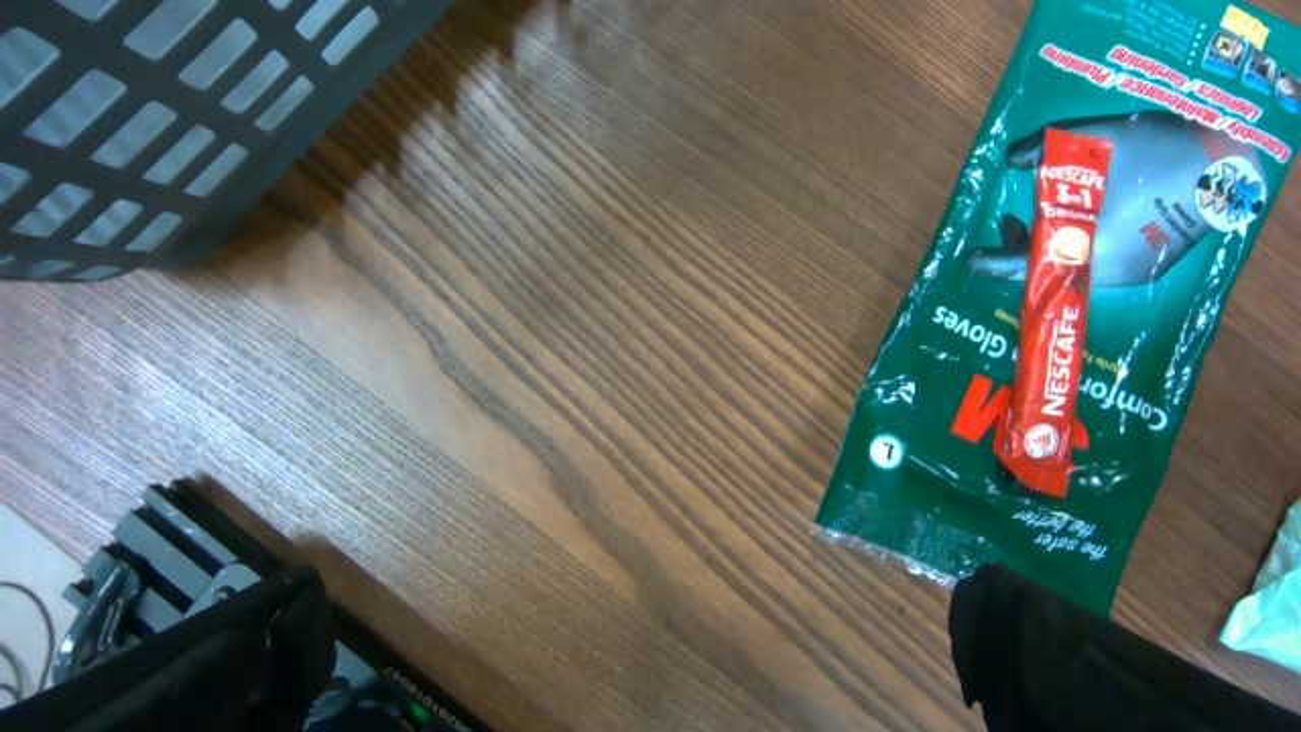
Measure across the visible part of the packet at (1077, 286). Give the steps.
Physical size ≈ 12.8 cm
Opposite edges: (938, 229), (1211, 341)
Apparent size = √((1211 - 938)² + (341 - 229)²) = 295 px
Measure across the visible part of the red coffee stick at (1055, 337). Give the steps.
Physical size ≈ 15.5 cm
Opposite edges: (1032, 489), (1086, 137)
Apparent size = √((1086 - 1032)² + (489 - 137)²) = 356 px
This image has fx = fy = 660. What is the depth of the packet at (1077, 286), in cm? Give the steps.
Distance from the camera = focal length × physical size / apparent size = 660 × 12.8 / 295 = 28.6 cm
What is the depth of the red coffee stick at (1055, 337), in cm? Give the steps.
Distance from the camera = focal length × physical size / apparent size = 660 × 15.5 / 356 = 28.7 cm
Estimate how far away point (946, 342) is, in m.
0.286
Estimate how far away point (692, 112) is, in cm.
30.4
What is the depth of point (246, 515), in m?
0.296
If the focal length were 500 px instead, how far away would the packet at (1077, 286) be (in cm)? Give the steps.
Distance from the camera = focal length × physical size / apparent size = 500 × 12.8 / 295 = 21.7 cm
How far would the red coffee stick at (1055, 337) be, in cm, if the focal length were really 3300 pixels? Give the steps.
Distance from the camera = focal length × physical size / apparent size = 3300 × 15.5 / 356 = 143.7 cm
